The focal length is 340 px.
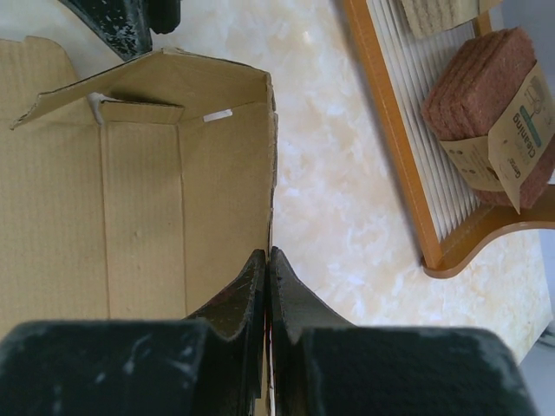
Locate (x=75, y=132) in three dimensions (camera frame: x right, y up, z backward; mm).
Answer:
(-120, 47, -201)

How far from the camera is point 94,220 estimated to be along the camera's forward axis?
0.211 m

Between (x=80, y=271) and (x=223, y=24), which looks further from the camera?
(x=223, y=24)

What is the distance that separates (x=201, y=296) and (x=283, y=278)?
0.141 m

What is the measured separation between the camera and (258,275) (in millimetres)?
110

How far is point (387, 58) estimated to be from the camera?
12.34 inches

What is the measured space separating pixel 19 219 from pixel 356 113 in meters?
0.269

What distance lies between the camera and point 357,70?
0.308m

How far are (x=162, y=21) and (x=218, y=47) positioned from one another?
0.291 feet

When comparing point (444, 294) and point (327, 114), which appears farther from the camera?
point (444, 294)

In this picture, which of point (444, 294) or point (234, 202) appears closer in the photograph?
point (234, 202)

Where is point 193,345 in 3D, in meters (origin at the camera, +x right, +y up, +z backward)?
(-0.008, -0.013, -0.032)

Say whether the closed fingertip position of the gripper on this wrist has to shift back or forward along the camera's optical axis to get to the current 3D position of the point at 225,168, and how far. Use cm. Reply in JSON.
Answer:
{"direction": "forward", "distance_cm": 4.8}

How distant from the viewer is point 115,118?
207mm

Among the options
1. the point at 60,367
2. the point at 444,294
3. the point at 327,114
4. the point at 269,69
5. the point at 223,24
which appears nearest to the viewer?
the point at 60,367

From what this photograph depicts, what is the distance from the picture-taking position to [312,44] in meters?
0.282

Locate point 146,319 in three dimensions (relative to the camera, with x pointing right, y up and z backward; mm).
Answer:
(-90, -74, -231)

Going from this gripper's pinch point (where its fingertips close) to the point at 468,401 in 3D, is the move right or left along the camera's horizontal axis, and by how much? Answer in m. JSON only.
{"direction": "right", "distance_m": 0.021}

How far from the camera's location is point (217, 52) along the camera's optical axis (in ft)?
0.798

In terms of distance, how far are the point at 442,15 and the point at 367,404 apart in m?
0.339

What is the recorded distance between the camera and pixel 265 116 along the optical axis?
163 mm

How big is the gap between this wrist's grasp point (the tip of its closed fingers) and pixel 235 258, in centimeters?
5.5

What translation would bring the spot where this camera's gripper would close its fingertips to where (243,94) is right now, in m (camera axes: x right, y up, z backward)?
(-0.013, 0.077, -0.016)

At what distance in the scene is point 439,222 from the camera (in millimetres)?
383

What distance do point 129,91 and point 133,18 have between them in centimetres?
6.0

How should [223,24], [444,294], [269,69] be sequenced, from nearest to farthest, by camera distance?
[223,24]
[269,69]
[444,294]

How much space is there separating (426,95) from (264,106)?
0.815 feet
